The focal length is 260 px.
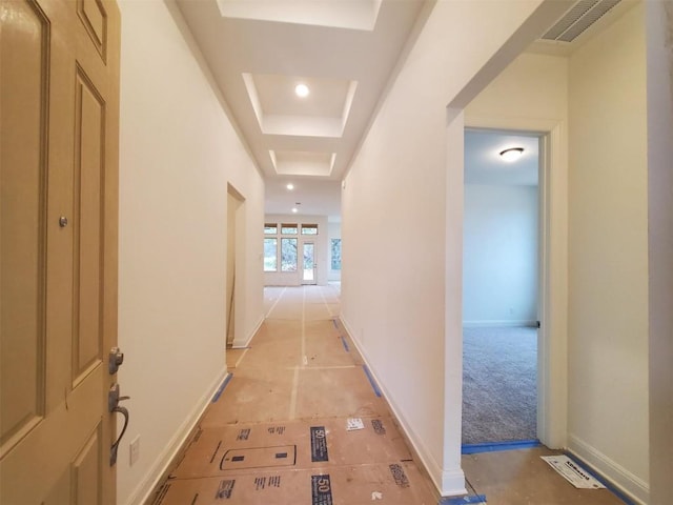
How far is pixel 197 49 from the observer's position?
195 centimetres

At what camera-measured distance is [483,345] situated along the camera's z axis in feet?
12.6

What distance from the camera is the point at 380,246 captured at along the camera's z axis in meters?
2.66

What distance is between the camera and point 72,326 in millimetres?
643

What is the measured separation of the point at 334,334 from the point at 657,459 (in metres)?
4.01

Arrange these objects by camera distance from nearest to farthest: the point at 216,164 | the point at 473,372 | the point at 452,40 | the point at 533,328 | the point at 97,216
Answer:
the point at 97,216 → the point at 452,40 → the point at 216,164 → the point at 473,372 → the point at 533,328

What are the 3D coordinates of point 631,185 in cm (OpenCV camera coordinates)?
(166, -38, 146)

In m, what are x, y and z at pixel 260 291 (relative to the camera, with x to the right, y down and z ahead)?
(-1.41, 0.73, 4.80)

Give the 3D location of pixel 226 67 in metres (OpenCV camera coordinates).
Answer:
(-0.92, -1.55, 2.18)

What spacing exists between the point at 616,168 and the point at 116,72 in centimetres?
246

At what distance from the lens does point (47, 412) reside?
0.54 metres

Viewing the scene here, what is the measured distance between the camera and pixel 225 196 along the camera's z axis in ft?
8.98

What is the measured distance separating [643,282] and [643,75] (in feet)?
3.68

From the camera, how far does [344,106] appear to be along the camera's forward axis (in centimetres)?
309

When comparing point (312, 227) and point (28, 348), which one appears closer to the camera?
point (28, 348)

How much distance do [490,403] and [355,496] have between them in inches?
60.5

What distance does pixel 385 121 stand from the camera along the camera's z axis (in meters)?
2.45

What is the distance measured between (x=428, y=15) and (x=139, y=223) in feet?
6.70

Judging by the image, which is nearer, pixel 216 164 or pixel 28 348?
pixel 28 348

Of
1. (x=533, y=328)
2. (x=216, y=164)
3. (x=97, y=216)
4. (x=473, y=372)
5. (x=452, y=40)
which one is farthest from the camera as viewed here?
(x=533, y=328)

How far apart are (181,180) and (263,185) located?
10.8ft

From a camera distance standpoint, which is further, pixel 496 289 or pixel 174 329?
pixel 496 289

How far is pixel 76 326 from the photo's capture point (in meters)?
0.66
